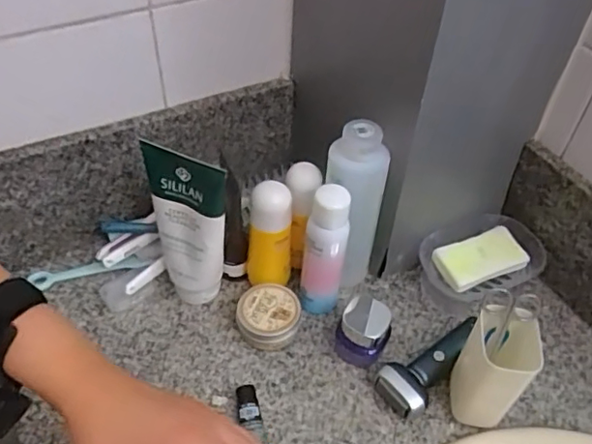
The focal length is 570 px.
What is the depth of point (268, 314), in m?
0.599
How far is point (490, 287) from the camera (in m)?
0.662
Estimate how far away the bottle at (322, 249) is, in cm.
59.5
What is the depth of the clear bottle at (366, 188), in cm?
60.2
